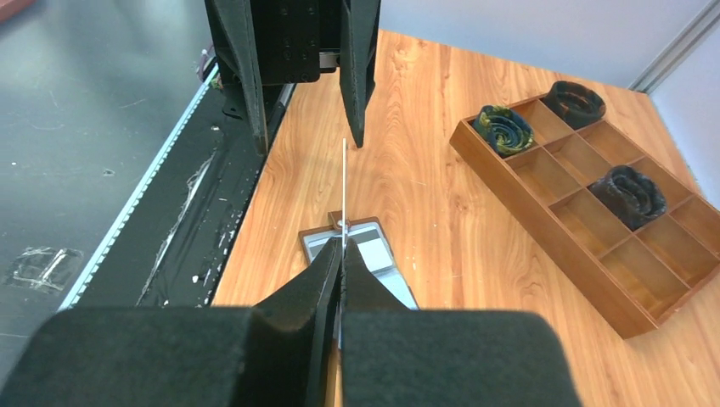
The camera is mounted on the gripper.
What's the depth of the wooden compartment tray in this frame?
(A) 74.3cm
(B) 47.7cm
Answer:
B
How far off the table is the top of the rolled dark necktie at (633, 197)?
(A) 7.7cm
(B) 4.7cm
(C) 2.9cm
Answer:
A
